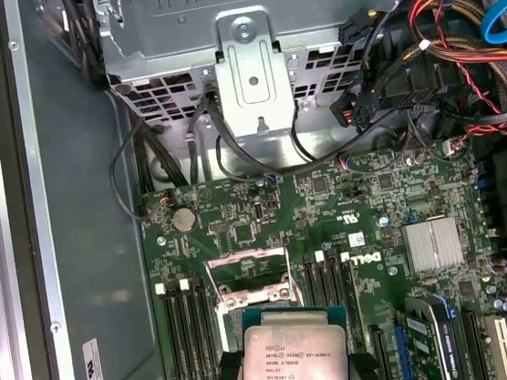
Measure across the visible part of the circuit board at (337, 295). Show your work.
Actual span ~ 30.4 cm
Endpoints: (157, 324), (500, 269)
Apparent span = sqrt((500 - 157)**2 + (324 - 269)**2) = 347 px
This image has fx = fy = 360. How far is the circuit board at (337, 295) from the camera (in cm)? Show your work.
Depth = focal length * actual span / apparent span = 360 * 30.4 / 347 = 31.5 cm
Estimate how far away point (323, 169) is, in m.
0.323
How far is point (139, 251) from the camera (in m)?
0.308
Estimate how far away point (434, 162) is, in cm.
32.4
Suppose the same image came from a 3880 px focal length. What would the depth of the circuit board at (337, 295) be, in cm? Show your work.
Depth = focal length * actual span / apparent span = 3880 * 30.4 / 347 = 339.9 cm
